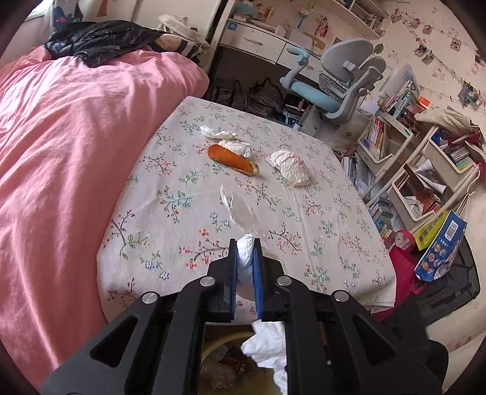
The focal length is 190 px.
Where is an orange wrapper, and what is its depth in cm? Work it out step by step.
Pixel: (232, 159)
Edge pixels: (208, 148), (258, 173)
Apparent size = √((258 − 208)² + (173 − 148)²) = 56 px
Actual size ≈ 9.6 cm
Depth = focal length × actual size ÷ apparent size = 190 × 9.6 ÷ 56 = 32.6 cm
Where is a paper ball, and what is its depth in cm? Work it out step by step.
Pixel: (291, 167)
Edge pixels: (276, 151), (307, 185)
Apparent size = √((307 − 276)² + (185 − 151)²) = 46 px
Actual size ≈ 9.1 cm
Depth = focal length × actual size ÷ apparent size = 190 × 9.1 ÷ 46 = 37.6 cm
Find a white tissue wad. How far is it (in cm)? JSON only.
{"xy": [244, 264], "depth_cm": 10.5}
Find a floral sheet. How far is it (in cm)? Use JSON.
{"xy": [318, 231], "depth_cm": 28.8}
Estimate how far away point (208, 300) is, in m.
0.068
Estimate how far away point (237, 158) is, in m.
0.307
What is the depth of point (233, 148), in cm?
33.6
